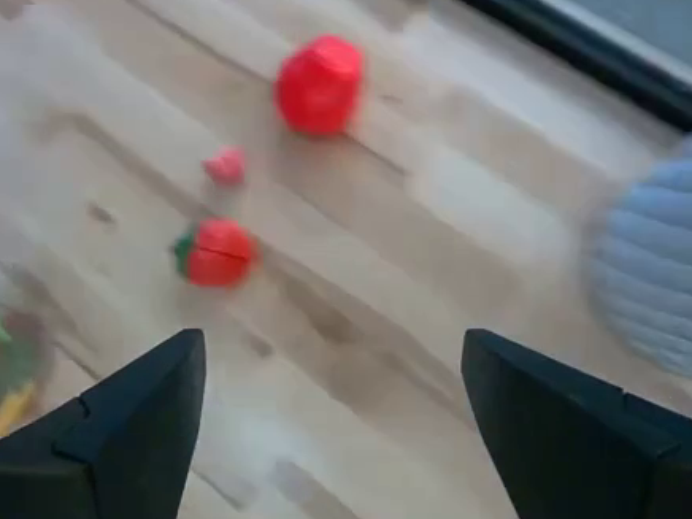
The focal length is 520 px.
**distance camera point (359,395)
I need it in centimetres.**
That's 31.8 centimetres.

**how much farther is point (469,121) compared to point (622,434)
I need it in centimetres.**
About 29.0 centimetres.

**Give the depth of point (484,316) relative to the camera. I need it in centimetres.**
Maybe 32.9 centimetres.

**Where along the depth axis is point (419,310), counting from the camera (centimetres)?**
Roughly 33.0 centimetres from the viewpoint.

**Using depth, how far is point (419,310) from point (484,316) (centimetres)?**
About 4.0 centimetres.

**Quick one: depth of point (570,276) (centimetres)?**
The camera is 33.5 centimetres from point (570,276).

**How far does point (622,434) sit from point (207,238) (centimetres)?**
They're about 25.9 centimetres apart.

**the camera and point (207,238) less than 40 centimetres apart? True or false?**
True

